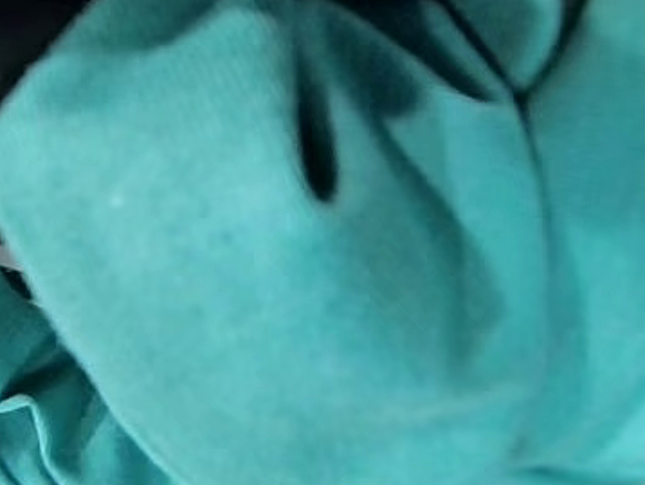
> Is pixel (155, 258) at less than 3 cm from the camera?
nope
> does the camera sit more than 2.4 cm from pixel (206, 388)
yep
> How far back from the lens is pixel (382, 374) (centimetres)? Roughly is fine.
6 cm from the camera.
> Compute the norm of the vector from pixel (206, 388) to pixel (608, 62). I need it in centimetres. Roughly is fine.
Estimated: 6 cm.
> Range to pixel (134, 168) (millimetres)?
Somewhere near 52 mm.
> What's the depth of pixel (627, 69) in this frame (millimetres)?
Depth: 73 mm.
